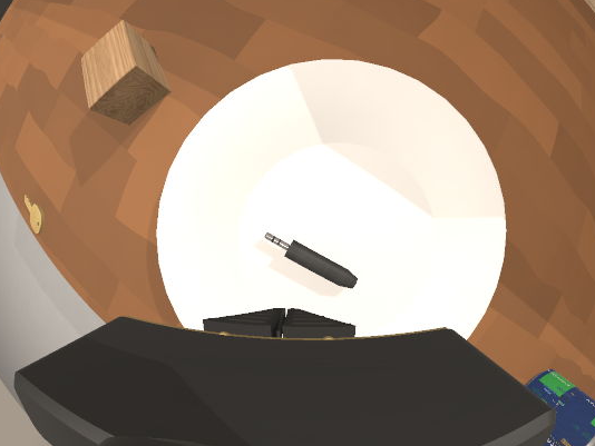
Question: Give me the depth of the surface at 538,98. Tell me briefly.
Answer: Approximately 4.8 inches.

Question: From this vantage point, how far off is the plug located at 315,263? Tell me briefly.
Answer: I'd say 5.1 inches.

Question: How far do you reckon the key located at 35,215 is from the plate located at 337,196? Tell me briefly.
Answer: ~10.7 inches

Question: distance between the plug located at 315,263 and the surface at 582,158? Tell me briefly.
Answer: Just about 10.4 inches.

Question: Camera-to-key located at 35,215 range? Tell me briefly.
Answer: Estimated at 6.0 inches.

